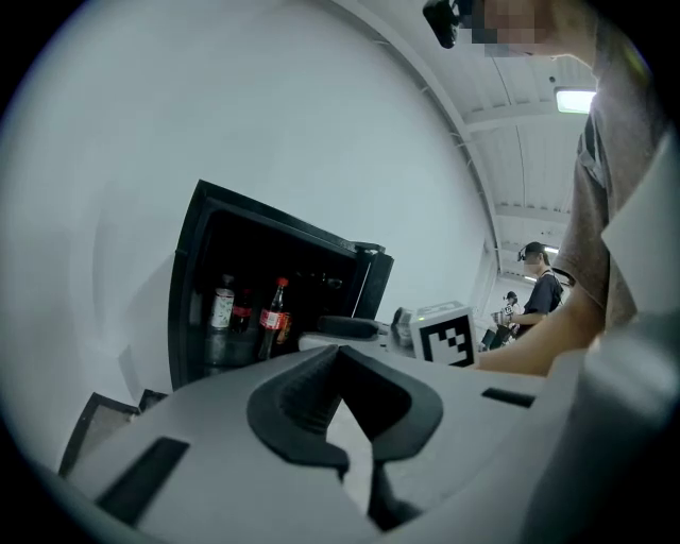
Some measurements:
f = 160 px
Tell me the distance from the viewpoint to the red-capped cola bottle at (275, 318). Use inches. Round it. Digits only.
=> 14
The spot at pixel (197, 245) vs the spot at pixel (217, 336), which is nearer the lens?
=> spot at pixel (197, 245)
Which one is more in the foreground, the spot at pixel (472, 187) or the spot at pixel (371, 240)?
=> spot at pixel (371, 240)
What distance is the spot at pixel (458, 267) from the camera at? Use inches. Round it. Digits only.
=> 70
